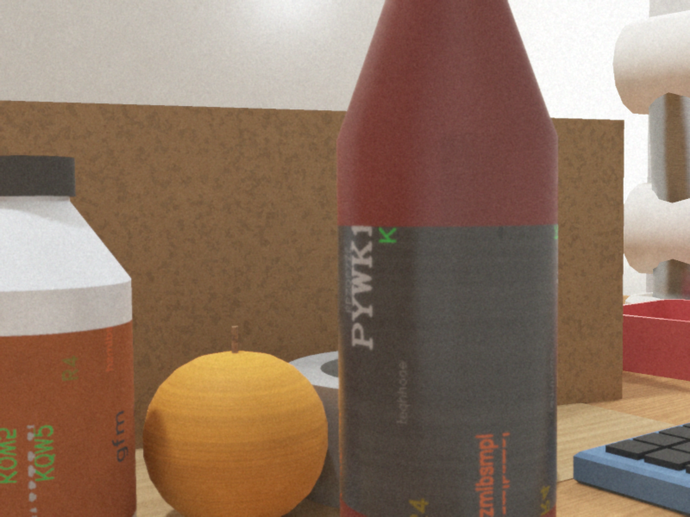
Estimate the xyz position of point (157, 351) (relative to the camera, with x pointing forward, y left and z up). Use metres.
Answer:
(0.445, 0.093, -0.047)

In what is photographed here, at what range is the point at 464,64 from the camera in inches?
8.67

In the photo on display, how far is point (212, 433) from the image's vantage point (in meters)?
0.307

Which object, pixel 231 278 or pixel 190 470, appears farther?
pixel 231 278

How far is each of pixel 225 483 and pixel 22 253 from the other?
10.3cm

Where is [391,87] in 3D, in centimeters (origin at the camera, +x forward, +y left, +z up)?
(22.4, -1.2, 4.3)

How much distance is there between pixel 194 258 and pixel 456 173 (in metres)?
0.256

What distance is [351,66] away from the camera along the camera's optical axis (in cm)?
120.3

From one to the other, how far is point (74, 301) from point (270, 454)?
8.6 centimetres

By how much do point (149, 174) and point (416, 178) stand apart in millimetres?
250

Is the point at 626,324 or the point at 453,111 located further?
the point at 626,324

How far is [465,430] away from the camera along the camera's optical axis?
0.720ft

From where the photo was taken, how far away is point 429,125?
0.217 meters

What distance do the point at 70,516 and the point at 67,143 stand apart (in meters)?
0.204

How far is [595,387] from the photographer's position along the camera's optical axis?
541 mm

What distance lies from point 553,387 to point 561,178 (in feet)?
1.016

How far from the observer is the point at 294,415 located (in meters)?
0.317

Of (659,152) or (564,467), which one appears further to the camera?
(659,152)

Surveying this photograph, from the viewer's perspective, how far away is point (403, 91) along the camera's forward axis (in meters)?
0.222

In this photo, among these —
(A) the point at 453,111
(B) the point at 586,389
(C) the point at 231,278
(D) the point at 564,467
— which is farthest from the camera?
(B) the point at 586,389

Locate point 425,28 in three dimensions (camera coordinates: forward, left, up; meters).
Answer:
(0.224, -0.020, 0.058)

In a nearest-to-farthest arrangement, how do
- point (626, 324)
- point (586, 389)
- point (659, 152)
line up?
point (586, 389), point (626, 324), point (659, 152)

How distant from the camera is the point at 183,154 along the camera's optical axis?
44.5 centimetres
